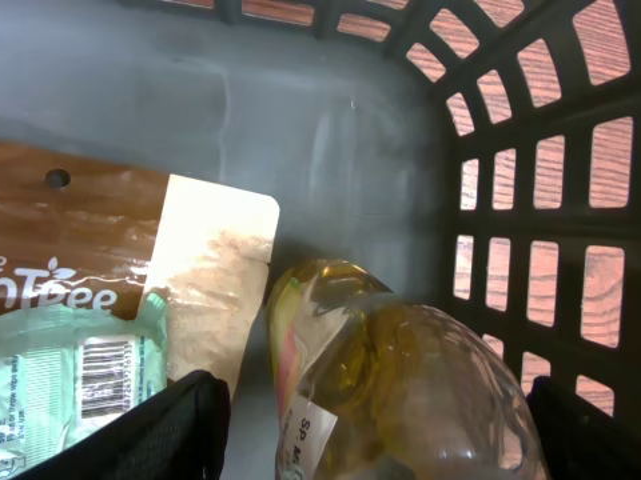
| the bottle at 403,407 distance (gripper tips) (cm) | 2.7 |
